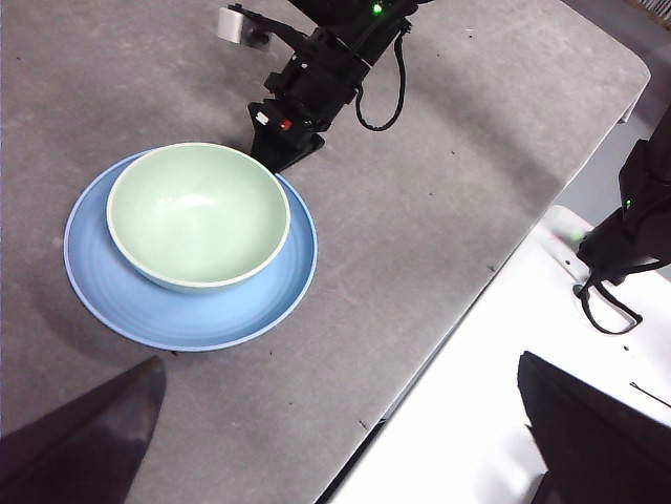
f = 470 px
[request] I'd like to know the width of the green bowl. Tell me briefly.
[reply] About 14.1 cm.
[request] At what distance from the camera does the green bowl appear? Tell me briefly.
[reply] Roughly 42.7 cm.
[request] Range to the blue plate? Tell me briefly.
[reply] Close to 37.3 cm.
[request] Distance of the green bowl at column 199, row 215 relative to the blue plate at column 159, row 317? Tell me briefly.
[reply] Estimated: 10.1 cm.
